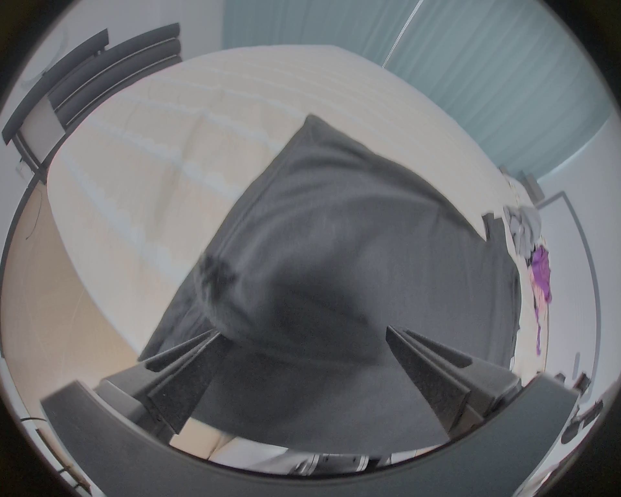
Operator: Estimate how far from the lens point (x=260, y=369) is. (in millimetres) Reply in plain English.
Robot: The range from the camera to point (x=260, y=369) is 93 mm.
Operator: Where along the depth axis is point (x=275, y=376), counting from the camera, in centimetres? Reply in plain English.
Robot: Seen from the camera, point (x=275, y=376) lies at a depth of 9.3 cm.
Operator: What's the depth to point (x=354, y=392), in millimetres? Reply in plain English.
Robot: The range from the camera to point (x=354, y=392) is 99 mm.
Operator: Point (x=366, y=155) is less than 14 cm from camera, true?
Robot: no
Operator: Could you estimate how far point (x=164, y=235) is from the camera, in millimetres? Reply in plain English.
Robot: The range from the camera to point (x=164, y=235) is 106 mm.
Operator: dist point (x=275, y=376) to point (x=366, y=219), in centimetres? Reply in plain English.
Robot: The estimated distance from point (x=366, y=219) to point (x=275, y=376) is 14.8 cm.
